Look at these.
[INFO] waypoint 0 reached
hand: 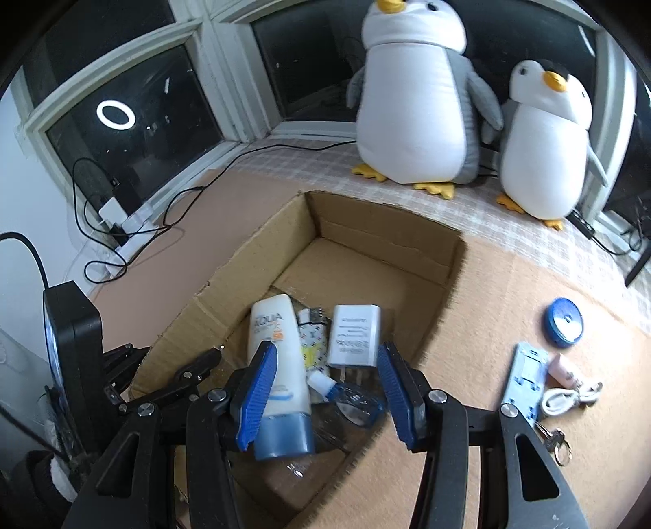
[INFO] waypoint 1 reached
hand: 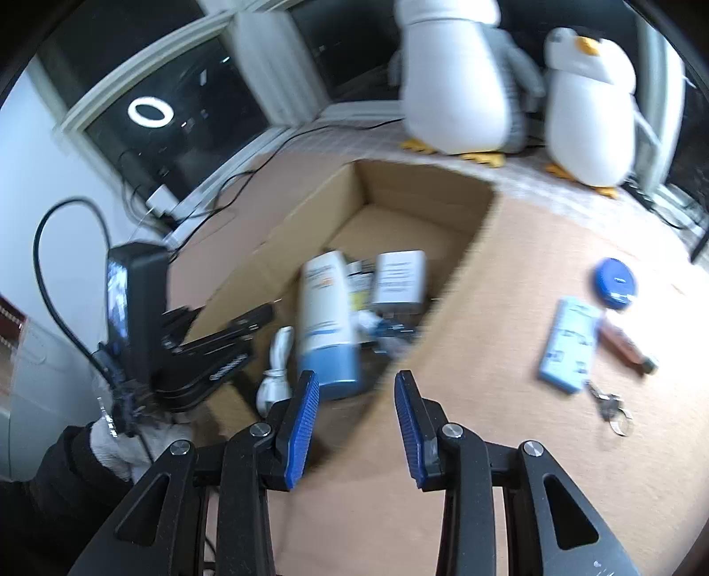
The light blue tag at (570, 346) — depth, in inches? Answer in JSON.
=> {"value_in": 6.2}
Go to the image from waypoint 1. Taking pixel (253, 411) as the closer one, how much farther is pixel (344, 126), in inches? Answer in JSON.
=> {"value_in": 10.5}
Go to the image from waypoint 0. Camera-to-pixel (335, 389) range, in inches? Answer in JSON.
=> {"value_in": 6.3}
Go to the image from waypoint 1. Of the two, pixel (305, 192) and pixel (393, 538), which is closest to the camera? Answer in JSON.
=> {"value": "pixel (393, 538)"}
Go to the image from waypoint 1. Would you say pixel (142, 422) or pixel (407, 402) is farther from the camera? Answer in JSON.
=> {"value": "pixel (142, 422)"}
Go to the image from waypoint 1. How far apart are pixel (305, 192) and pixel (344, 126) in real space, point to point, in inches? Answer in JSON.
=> {"value_in": 9.3}
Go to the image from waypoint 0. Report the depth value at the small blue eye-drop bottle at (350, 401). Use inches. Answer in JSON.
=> {"value_in": 6.0}
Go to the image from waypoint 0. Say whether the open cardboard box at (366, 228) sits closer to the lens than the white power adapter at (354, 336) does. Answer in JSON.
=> {"value": false}
